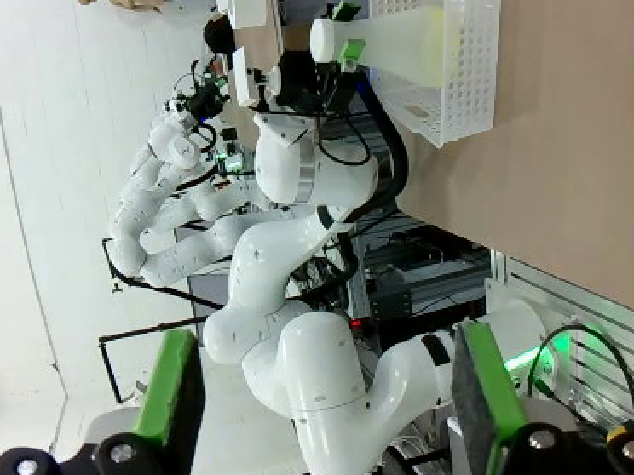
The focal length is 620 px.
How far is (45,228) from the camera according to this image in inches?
164.63

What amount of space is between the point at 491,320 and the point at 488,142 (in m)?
0.329

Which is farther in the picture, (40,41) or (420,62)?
(40,41)

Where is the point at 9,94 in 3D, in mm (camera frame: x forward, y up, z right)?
(3929, 984, -2174)

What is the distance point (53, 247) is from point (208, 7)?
6.921 ft

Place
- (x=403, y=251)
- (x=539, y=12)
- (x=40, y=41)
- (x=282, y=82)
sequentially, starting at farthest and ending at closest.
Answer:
(x=40, y=41), (x=403, y=251), (x=282, y=82), (x=539, y=12)

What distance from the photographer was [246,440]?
357.5 centimetres

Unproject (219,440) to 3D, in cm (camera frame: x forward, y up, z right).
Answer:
(357.9, -122.7, -58.1)

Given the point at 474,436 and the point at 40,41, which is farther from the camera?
the point at 40,41

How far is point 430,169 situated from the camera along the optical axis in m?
0.875

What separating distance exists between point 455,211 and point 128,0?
155.57 inches

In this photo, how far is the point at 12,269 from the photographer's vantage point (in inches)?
163.24

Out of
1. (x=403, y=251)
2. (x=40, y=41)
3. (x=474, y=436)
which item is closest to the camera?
(x=474, y=436)

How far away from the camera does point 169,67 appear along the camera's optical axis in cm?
430.7

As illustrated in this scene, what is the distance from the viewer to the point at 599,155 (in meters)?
0.525

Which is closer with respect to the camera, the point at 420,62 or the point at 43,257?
the point at 420,62

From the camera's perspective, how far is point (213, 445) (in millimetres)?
3542

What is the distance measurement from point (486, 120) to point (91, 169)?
3.996m

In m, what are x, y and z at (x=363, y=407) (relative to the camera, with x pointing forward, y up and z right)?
(0.829, -0.234, 0.065)

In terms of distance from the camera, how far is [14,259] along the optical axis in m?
4.140

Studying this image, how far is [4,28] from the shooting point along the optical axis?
382.3 cm

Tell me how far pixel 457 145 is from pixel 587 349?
33.6 centimetres

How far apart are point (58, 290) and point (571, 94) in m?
4.343
